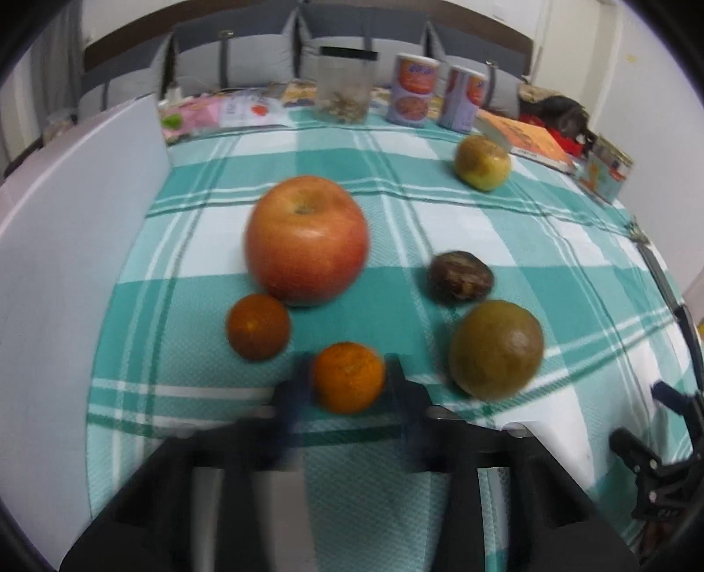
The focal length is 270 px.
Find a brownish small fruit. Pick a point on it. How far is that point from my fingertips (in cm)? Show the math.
Where the fingertips would meet: at (347, 362), depth ≈ 13.1 cm
Brownish small fruit: at (258, 324), depth ≈ 11.1 cm
Forward = object depth - fingertip depth = 11.1 - 13.1 = -2.0 cm
Right of the fingertips ≈ -3.8 cm
Down from the fingertips ≈ -2.0 cm
Straight-line distance = √(forward² + right² + down²) = √((-2.0)² + (-3.8)² + (-2.0)²) = 4.7 cm
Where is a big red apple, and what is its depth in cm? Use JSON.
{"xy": [306, 235], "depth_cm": 11.2}
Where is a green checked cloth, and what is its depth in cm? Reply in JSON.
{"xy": [561, 255], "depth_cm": 20.2}
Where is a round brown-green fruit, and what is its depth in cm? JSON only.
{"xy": [497, 342], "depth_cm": 9.9}
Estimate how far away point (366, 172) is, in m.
0.24
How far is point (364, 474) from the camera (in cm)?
9.6
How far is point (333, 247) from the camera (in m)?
0.12
